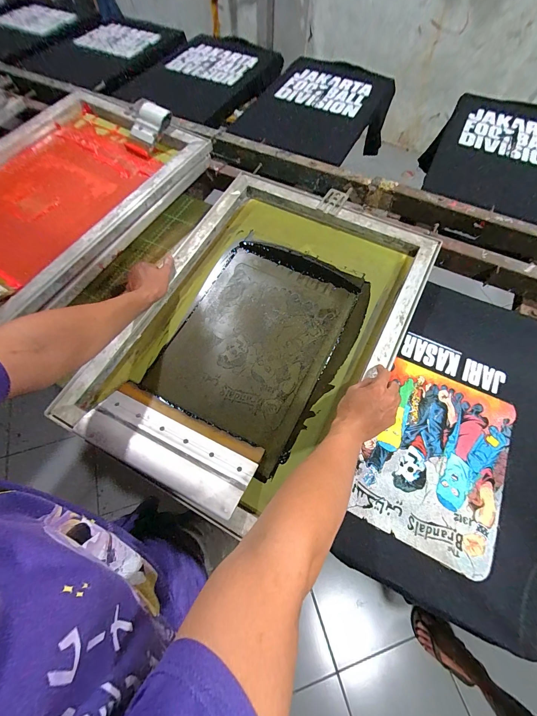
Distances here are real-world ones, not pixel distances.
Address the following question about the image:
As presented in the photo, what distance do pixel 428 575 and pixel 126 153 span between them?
1.096 meters

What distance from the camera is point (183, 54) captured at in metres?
1.215

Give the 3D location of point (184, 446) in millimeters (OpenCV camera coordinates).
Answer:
(-142, 151, 477)

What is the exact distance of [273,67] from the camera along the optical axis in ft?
3.569

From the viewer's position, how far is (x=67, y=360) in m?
0.362

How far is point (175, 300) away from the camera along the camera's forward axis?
628mm

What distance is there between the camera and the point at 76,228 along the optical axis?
685mm

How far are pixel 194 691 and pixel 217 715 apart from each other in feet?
0.052

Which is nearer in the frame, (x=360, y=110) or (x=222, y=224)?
(x=222, y=224)

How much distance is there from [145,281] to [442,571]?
717mm

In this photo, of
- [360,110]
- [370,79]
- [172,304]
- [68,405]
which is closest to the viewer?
[68,405]

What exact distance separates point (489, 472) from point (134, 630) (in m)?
0.567

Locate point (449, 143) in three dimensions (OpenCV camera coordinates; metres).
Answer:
(0.582, -0.688, 0.942)

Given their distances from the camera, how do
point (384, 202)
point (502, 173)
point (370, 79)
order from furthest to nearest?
1. point (370, 79)
2. point (502, 173)
3. point (384, 202)

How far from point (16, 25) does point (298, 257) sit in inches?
65.41

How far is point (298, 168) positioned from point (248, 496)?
84.5cm

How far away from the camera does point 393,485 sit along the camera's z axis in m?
0.489

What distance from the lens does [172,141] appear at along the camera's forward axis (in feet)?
2.455

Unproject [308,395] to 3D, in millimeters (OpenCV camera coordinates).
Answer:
(76, 75, 549)

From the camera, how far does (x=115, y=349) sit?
561 millimetres

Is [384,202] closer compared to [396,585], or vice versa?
[396,585]

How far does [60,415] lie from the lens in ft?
1.675
